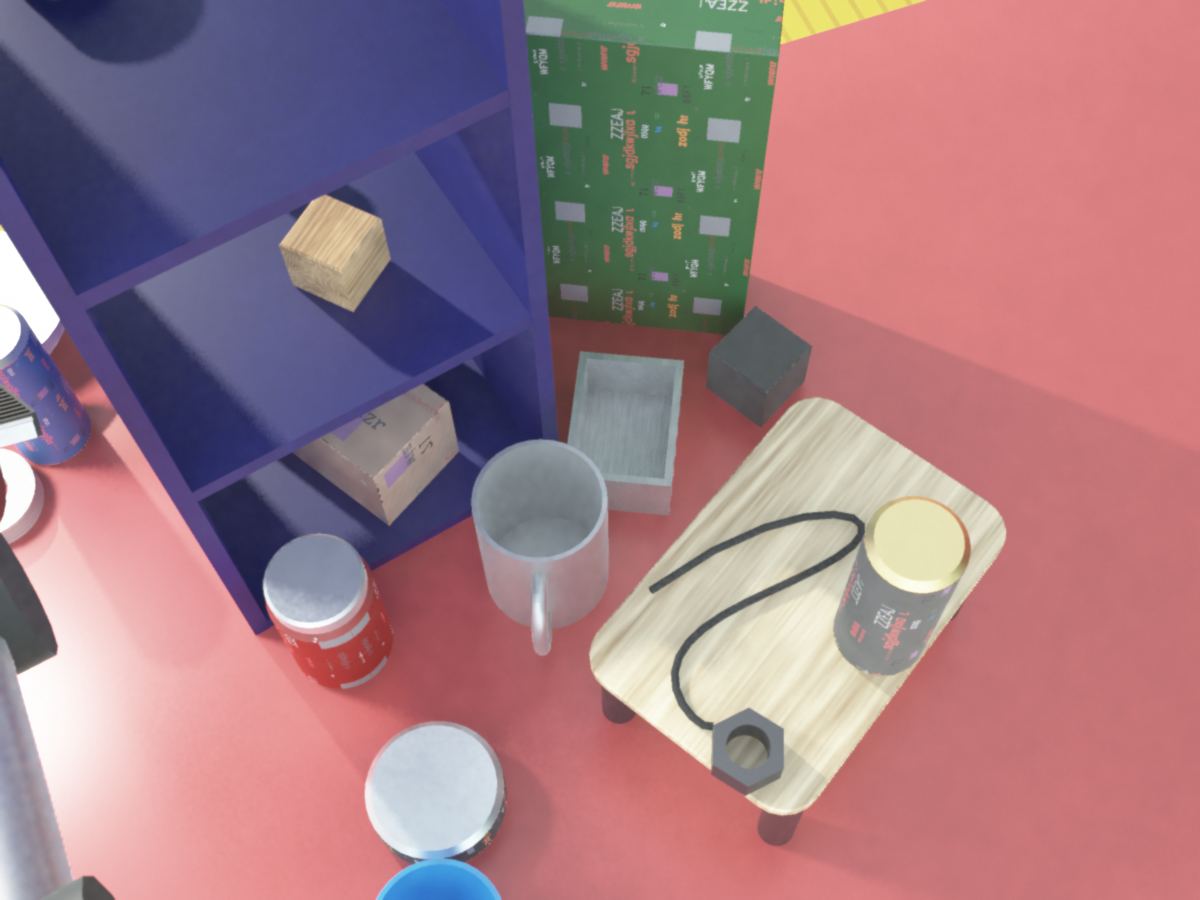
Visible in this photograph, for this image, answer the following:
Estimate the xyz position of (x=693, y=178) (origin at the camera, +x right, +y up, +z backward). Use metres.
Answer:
(0.059, 0.171, -0.930)

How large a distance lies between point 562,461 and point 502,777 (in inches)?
7.84

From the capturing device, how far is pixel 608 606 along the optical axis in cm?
98.9

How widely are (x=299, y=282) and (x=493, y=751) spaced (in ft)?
1.012

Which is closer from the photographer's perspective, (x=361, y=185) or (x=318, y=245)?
(x=318, y=245)

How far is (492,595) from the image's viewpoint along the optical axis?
98.5cm

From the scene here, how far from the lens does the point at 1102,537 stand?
3.307 ft

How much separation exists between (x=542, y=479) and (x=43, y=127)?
397 millimetres

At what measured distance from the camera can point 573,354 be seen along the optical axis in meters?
1.081

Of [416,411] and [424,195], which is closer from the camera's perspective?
[424,195]

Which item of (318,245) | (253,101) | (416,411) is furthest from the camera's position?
(416,411)

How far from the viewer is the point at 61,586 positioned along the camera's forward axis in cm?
100.1

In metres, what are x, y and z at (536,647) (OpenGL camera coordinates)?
(-0.039, -0.122, -0.910)

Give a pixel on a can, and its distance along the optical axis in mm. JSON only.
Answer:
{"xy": [436, 793], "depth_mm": 897}

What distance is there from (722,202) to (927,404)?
0.751 feet

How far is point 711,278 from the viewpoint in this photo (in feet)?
3.361

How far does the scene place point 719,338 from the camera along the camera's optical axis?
1086mm

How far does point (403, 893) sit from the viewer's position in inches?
33.35
